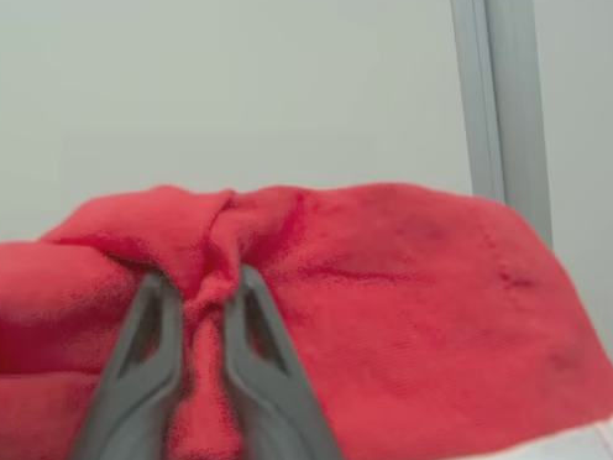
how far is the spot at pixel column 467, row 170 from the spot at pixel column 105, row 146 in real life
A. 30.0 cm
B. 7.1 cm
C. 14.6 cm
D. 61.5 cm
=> A
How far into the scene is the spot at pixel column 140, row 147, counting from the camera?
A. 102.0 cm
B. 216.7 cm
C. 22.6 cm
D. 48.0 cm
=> D
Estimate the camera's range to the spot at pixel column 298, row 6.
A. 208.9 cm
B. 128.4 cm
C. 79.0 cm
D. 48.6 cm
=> D
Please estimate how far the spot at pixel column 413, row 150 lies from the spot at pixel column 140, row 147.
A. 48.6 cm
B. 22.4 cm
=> B
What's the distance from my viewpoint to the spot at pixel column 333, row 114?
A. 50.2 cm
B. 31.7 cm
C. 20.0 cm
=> A
